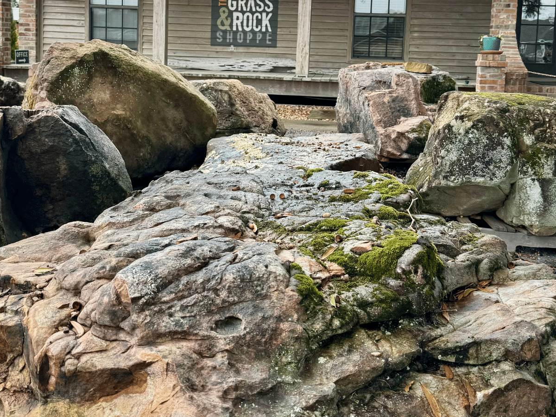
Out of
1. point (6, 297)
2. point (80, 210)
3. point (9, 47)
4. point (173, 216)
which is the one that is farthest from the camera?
point (9, 47)

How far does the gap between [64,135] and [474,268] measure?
3.04m

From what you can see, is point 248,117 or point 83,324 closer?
point 83,324

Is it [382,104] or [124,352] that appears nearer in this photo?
[124,352]

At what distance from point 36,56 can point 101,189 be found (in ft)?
34.5

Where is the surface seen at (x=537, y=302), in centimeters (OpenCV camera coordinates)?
(112, 40, 270)

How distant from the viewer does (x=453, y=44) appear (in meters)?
14.0

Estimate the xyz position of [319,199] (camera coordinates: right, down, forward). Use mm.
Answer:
(251, -51, 3750)

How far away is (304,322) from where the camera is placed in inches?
91.7

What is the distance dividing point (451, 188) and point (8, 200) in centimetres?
350

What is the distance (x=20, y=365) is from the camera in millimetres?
2377

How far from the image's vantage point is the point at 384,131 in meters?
6.87

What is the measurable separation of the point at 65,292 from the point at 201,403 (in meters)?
0.83

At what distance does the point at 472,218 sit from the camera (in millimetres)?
5601

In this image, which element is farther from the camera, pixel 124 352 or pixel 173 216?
pixel 173 216

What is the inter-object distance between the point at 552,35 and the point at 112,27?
33.1ft

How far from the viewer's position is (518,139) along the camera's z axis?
507cm

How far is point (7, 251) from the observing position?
3.16 metres

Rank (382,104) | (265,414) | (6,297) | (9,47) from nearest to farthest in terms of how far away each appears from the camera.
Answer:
(265,414) → (6,297) → (382,104) → (9,47)

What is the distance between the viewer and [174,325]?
2193mm

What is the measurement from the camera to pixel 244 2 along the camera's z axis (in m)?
14.5

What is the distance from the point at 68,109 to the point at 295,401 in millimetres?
3494

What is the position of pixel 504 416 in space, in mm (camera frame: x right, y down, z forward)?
(822, 755, 2281)
